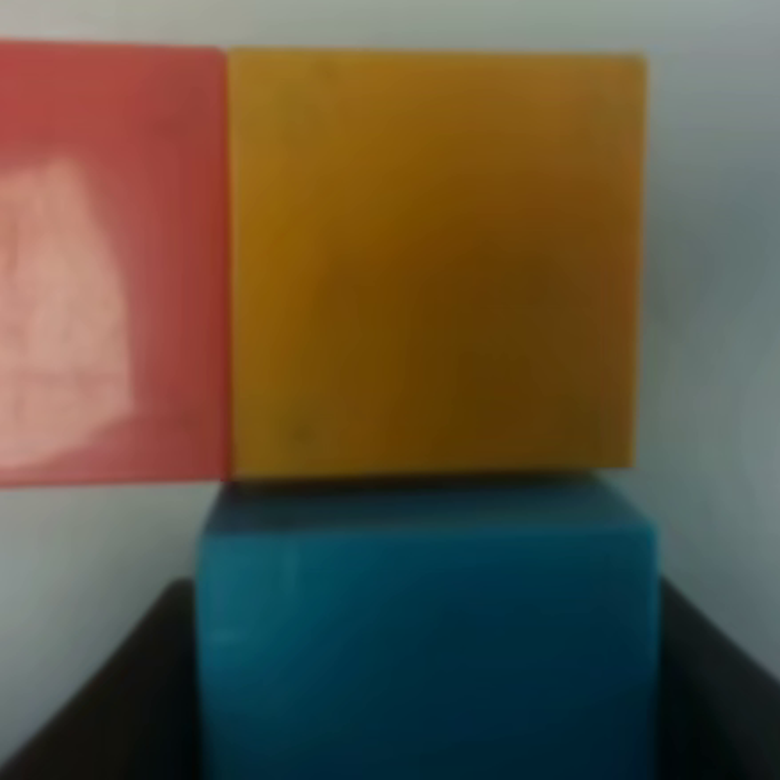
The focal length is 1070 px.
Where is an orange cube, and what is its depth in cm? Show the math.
Position in the image: (434, 258)
Edge pixels: (437, 54), (437, 473)
Size in pixels = 473 - 54 = 419 px
Real size ≈ 3.8 cm
Depth = focal length × real size / size in pixels = 1070 × 3.8 / 419 = 9.7 cm
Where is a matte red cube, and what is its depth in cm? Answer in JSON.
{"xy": [7, 265], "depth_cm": 9.7}
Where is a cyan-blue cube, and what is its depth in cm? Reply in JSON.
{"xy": [425, 638], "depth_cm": 10.0}
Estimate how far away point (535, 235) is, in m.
0.10
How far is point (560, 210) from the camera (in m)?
0.10
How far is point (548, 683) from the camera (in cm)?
10.2
